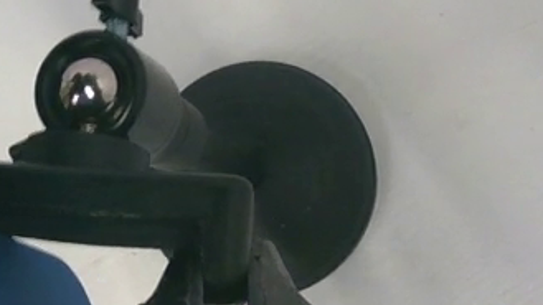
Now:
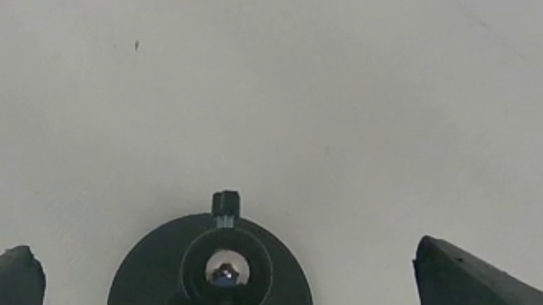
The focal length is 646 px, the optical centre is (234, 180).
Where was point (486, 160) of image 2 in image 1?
out of view
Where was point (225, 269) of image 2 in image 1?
moved
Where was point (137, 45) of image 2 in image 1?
out of view
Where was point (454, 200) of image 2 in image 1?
out of view
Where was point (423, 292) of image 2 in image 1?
on the gripper
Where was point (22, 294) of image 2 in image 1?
on the gripper
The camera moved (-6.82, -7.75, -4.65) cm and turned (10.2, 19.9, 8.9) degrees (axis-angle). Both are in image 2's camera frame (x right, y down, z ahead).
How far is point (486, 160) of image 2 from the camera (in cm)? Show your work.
Match in image 1: out of view, so can't triangulate
Depth by eye ≈ 39.2 cm
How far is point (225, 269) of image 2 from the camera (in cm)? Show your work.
Match in image 1: it moved, so can't triangulate
Depth by eye ≈ 18.7 cm
